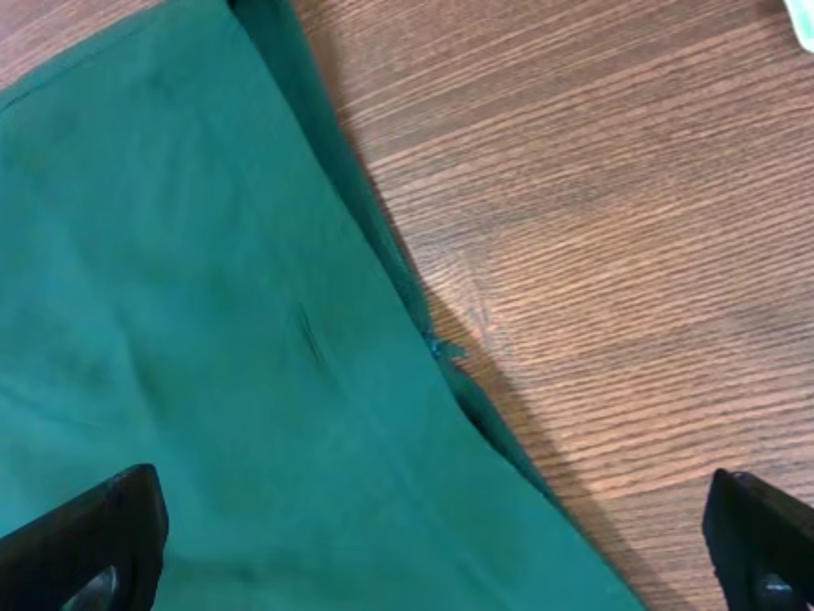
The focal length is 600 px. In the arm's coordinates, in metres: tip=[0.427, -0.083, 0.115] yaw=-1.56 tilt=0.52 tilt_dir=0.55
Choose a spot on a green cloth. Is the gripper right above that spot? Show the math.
Green cloth: at (147, 299)
Where the gripper would land: (547, 380)
Offset right in the image ≈ -0.181 m
Offset up in the image ≈ 0.027 m
Image right, in the arm's axes = (cos(yaw), sin(yaw)) = (cos(-1.56), sin(-1.56)) = (0.011, -1.000)
Image up, in the arm's axes = (-sin(yaw), cos(yaw)) = (1.000, 0.011)
Move = offset right * image right + offset up * image up = -0.181 * (0.011, -1.000) + 0.027 * (1.000, 0.011) = (0.025, 0.181) m
Goal = tip + move = (0.427, -0.083) + (0.025, 0.181) = (0.452, 0.098) m
Length of the move = sqrt(0.025^2 + 0.181^2) = 0.183 m
Lined up (within 0.02 m)? 0.183 >= 0.02, so no
